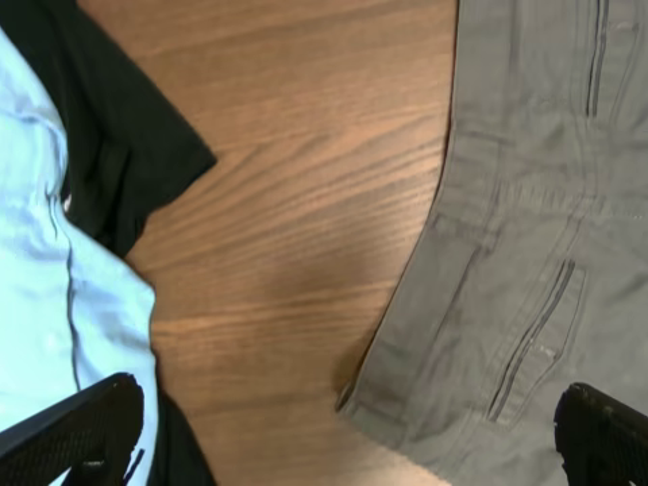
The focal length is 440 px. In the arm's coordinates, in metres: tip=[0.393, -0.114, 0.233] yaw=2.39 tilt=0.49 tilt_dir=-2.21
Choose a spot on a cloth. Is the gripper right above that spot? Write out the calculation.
Cloth: pixel (591, 276)
Where the gripper would land: (370, 298)
Error right in the picture ≈ 0.164 m
Error up in the picture ≈ 0.019 m
Picture right, in the arm's axes = (cos(yaw), sin(yaw)) = (cos(2.39), sin(2.39)) = (-0.731, 0.683)
Picture up, in the arm's axes = (-sin(yaw), cos(yaw)) = (-0.683, -0.731)
Move = error right · picture right + error up · picture up = 0.164 · (-0.731, 0.683) + 0.019 · (-0.683, -0.731) = (-0.133, 0.098) m
New position = tip + move = (0.393, -0.114) + (-0.133, 0.098) = (0.260, -0.016) m
Distance to move = √((-0.133)² + 0.098²) = 0.165 m
Lined up (within 0.02 m)? 0.165 ≥ 0.02, so no
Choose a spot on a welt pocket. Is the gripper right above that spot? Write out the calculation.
Welt pocket: pixel (537, 353)
Where the gripper would land: (370, 298)
Error right in the picture ≈ 0.125 m
Error up in the picture ≈ -0.038 m
Picture right, in the arm's axes = (cos(yaw), sin(yaw)) = (cos(2.39), sin(2.39)) = (-0.731, 0.683)
Picture up, in the arm's axes = (-sin(yaw), cos(yaw)) = (-0.683, -0.731)
Move = error right · picture right + error up · picture up = 0.125 · (-0.731, 0.683) + (-0.038) · (-0.683, -0.731) = (-0.065, 0.113) m
New position = tip + move = (0.393, -0.114) + (-0.065, 0.113) = (0.328, -0.001) m
Distance to move = √((-0.065)² + 0.113²) = 0.130 m
Lined up (within 0.02 m)? 0.130 ≥ 0.02, so no
